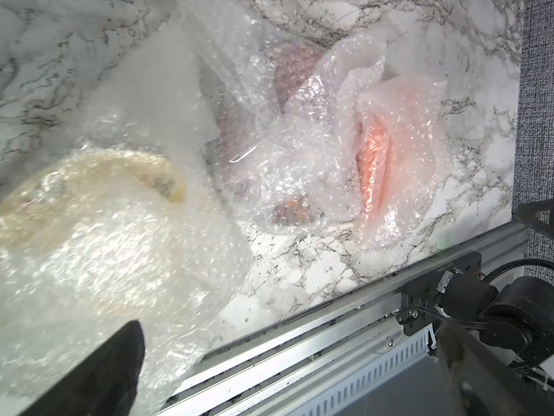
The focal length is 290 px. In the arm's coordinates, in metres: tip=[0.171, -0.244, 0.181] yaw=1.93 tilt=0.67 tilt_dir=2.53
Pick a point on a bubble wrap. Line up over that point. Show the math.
Bubble wrap: at (110, 242)
Going straight down, the gripper lands at: (184, 230)
Gap right in the picture ≈ -0.043 m
Gap up in the picture ≈ 0.002 m
Picture right, in the arm's axes = (cos(yaw), sin(yaw)) = (cos(1.93), sin(1.93)) = (-0.352, 0.936)
Picture up, in the arm's axes = (-sin(yaw), cos(yaw)) = (-0.936, -0.352)
Move = gap right × picture right + gap up × picture up = -0.043 × (-0.352, 0.936) + 0.002 × (-0.936, -0.352) = (0.013, -0.041) m
Goal = tip + move = (0.171, -0.244) + (0.013, -0.041) = (0.184, -0.285) m
Length of the move = √(0.013² + (-0.041)²) = 0.043 m
Lined up already (within 0.02 m)? 0.043 ≥ 0.02, so no
